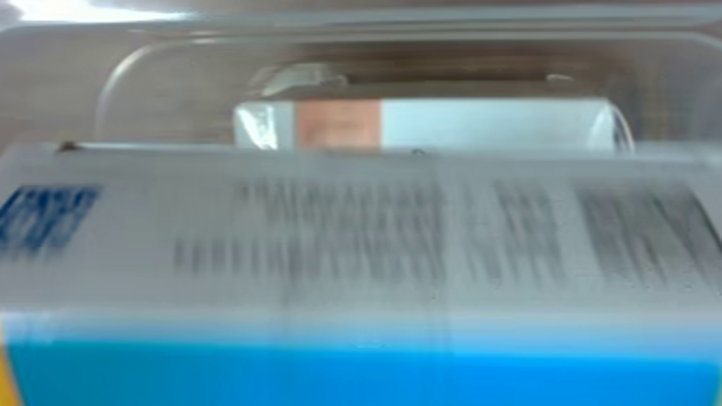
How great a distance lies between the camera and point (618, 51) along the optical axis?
161 mm

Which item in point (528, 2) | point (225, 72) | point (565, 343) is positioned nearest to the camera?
point (565, 343)

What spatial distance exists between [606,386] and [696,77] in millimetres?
131

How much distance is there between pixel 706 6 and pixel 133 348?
0.528ft

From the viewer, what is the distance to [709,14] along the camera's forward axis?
154mm

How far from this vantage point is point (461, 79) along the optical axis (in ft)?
0.546

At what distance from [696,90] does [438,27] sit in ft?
0.240

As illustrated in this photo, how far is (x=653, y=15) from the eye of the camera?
0.515 ft

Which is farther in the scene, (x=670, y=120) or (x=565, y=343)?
(x=670, y=120)

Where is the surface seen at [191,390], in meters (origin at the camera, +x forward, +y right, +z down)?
(0.063, -0.017, 0.019)

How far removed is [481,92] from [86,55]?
12.1 centimetres

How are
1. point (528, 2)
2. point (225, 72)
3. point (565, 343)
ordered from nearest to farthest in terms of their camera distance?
point (565, 343), point (528, 2), point (225, 72)

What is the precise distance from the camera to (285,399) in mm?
64

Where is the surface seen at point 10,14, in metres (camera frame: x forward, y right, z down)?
(0.190, -0.109, -0.059)

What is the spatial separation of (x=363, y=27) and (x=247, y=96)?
4.0cm

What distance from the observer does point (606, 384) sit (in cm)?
6.1

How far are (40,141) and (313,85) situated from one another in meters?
0.095

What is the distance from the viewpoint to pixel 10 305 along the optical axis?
61 millimetres

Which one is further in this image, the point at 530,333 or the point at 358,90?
the point at 358,90

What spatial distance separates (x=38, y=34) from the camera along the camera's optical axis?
0.189 metres

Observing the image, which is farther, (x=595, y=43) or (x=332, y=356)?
(x=595, y=43)

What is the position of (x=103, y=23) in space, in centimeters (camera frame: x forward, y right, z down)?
(18.3, -7.8, -5.4)

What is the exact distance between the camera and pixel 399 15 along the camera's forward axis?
0.538 feet
